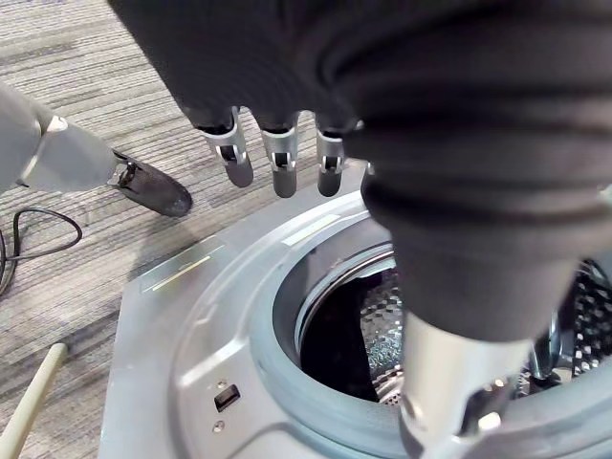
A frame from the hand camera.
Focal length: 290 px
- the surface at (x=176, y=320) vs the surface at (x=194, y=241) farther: the surface at (x=194, y=241)
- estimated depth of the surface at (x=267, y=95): 3.1 inches
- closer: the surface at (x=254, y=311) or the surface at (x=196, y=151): the surface at (x=254, y=311)
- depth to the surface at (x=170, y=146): 21.5 inches
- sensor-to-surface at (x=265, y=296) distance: 12.1 inches
